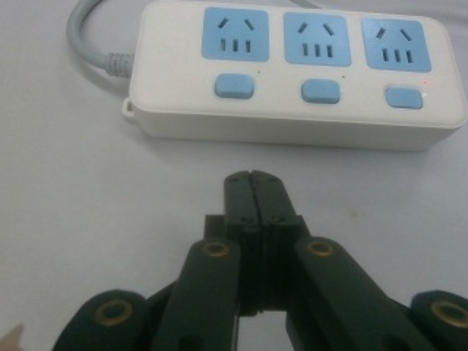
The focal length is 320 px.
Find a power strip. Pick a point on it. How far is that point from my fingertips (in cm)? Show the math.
Where the fingertips would meet: at (246, 193), depth ~ 11.2 cm
Power strip: at (293, 69), depth ~ 15.7 cm
Ahead = object depth - fingertip depth = 15.7 - 11.2 = 4.5 cm
Right of the fingertips ~ 2.6 cm
Down from the fingertips ~ -5.9 cm
Total distance = sqrt(ahead**2 + right**2 + down**2) = sqrt(4.5**2 + 2.6**2 + (-5.9)**2) = 7.9 cm
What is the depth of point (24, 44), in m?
0.192
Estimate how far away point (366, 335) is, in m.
0.049
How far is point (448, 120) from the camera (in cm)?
15.2
